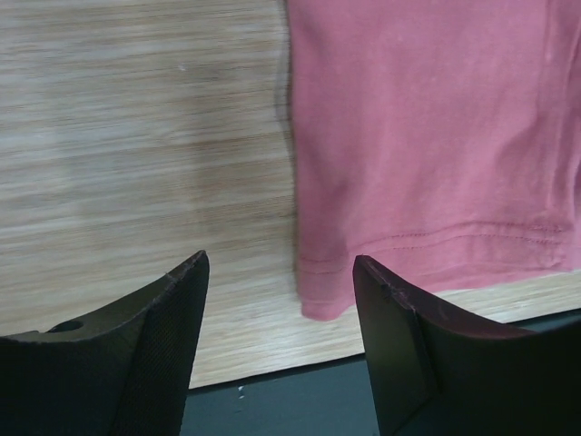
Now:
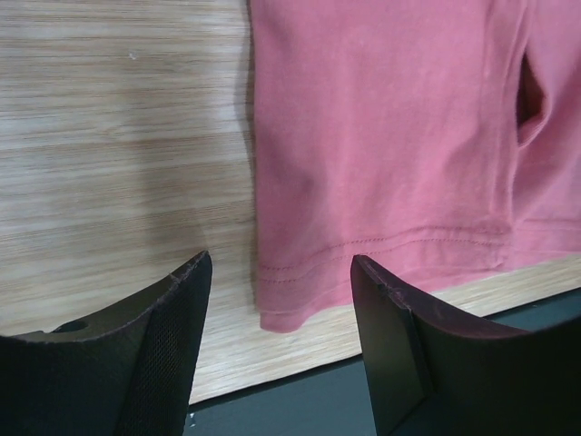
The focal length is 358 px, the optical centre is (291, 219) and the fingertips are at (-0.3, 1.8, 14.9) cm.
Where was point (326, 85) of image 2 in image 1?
[362, 84]
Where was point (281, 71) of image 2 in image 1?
[317, 73]
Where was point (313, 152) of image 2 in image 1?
[350, 149]
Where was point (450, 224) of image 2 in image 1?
[501, 220]
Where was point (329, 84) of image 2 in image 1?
[366, 83]
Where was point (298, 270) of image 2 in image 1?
[336, 263]
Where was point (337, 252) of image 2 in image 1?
[377, 246]
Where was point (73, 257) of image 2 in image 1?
[137, 246]
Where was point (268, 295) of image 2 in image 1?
[307, 286]
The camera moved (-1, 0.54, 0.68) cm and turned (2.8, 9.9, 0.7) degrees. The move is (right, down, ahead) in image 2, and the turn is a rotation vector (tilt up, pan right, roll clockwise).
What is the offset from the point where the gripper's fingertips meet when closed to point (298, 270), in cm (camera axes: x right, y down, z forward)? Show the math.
In image 1: (336, 263)
Lens distortion: small
Corrected for the turn = (336, 263) rotated by (-2.8, -9.9, -0.7) degrees = (275, 280)
Parallax in x = 275 − 298 = -23 px
Pixels from centre = 275 − 291 = -16 px
Depth = (focal length × move right − pixels from centre × move ahead) ÷ parallax = (358 × (-1) − (-16) × 0.68) ÷ (-23) = (-358 − (-10.88)) ÷ (-23) = -347.12 ÷ (-23) = 15.1 cm
Right of the camera = (x − centre x) × depth ÷ focal length = (298 − 291) × 15.1 ÷ 358 = 0.3 cm
Down from the camera = (y − centre y) × depth ÷ focal length = (270 − 219) × 15.1 ÷ 358 = 2.2 cm
From the fingertips = (right, down, depth) − fingertips = (0.3, 2.2, 15.1) − (-0.3, 1.8, 14.9) = (0.6, 0.4, 0.2) cm
Between the fingers? yes
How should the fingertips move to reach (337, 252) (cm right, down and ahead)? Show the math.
In image 1: (377, 246)
Lens distortion: small
Corrected for the turn = (377, 246) rotated by (-2.8, -9.9, -0.7) degrees = (314, 262)
Parallax in x = 314 − 337 = -23 px
Pixels from centre = 314 − 291 = 23 px
Depth = (focal length × move right − pixels from centre × move ahead) ÷ parallax = (358 × (-1) − 23 × 0.68) ÷ (-23) = (-358 − 15.64) ÷ (-23) = -373.64 ÷ (-23) = 16.2 cm
Right of the camera = (x − centre x) × depth ÷ focal length = (337 − 291) × 16.2 ÷ 358 = 2.1 cm
Down from the camera = (y − centre y) × depth ÷ focal length = (252 − 219) × 16.2 ÷ 358 = 1.5 cm
From the fingertips = (right, down, depth) − fingertips = (2.1, 1.5, 16.2) − (-0.3, 1.8, 14.9) = (2.4, -0.3, 1.3) cm
Between the fingers? maybe
